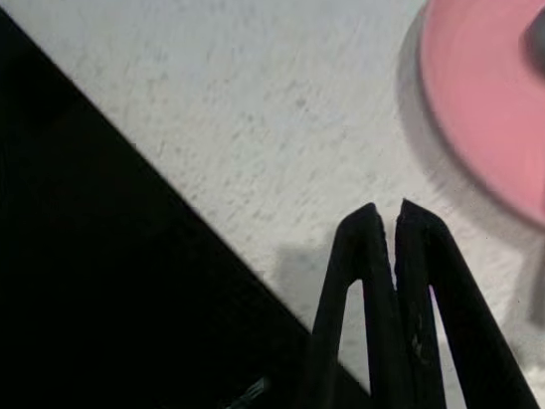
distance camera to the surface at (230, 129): 30 centimeters.
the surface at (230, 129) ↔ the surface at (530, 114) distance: 14 centimeters.
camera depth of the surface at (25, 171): 28 centimeters.
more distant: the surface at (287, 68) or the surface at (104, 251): The surface at (287, 68).
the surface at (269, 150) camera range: 30 centimeters.
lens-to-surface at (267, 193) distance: 29 centimeters.
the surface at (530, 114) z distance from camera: 29 centimeters.
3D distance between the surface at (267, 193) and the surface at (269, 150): 2 centimeters.
